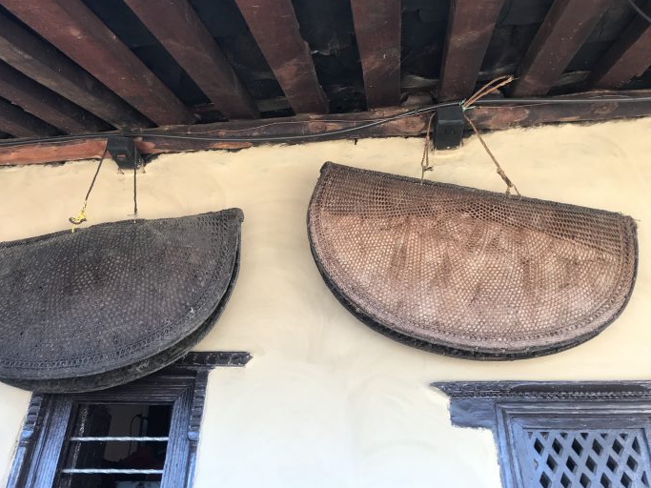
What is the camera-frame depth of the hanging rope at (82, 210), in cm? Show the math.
Opposite edges: (107, 149), (70, 224)
Actual size across the view ≈ 28.1 cm
Size in the image = √((107 - 70)² + (224 - 149)²) = 84 px
Focal length ≈ 560 px
Depth = focal length · actual size / size in the image = 560 · 28.1 / 84 = 187.3 cm
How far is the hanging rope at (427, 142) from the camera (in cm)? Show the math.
Opposite edges: (429, 115), (427, 173)
Actual size across the view ≈ 18.3 cm
Size in the image = √((429 - 427)² + (173 - 115)²) = 58 px
Depth = focal length · actual size / size in the image = 560 · 18.3 / 58 = 176.7 cm
